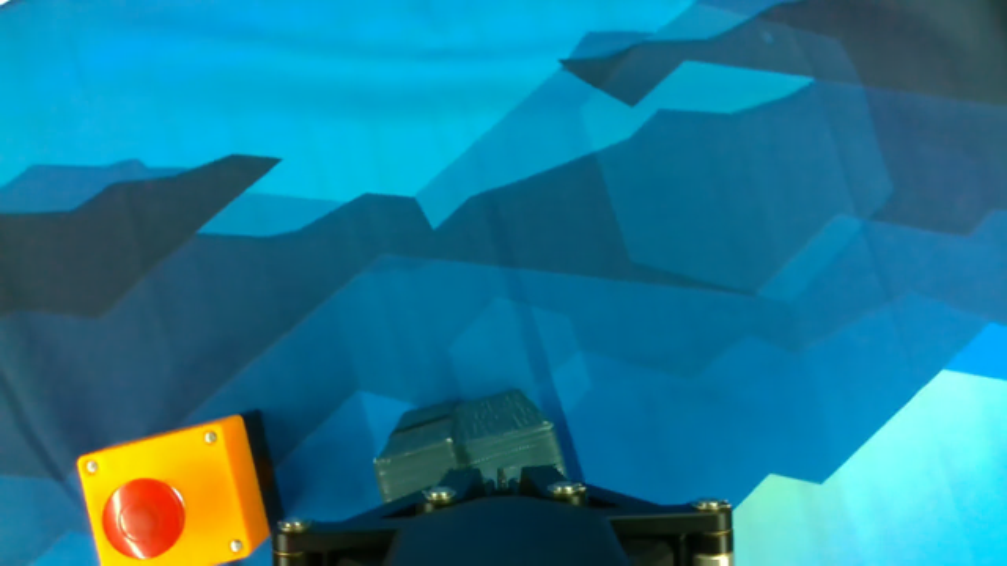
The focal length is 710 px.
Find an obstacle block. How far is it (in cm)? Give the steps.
Pixel: (469, 441)
Opposite edges: (375, 463), (553, 429)
Size in the image = √((553 - 375)² + (463 - 429)²) = 181 px
Actual size ≈ 7.5 cm
Depth = focal length × actual size / size in the image = 710 × 7.5 / 181 = 29.4 cm
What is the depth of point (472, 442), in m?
0.298
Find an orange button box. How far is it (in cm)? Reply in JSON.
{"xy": [170, 488], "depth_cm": 36.4}
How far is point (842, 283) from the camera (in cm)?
44.8
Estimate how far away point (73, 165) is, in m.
0.447
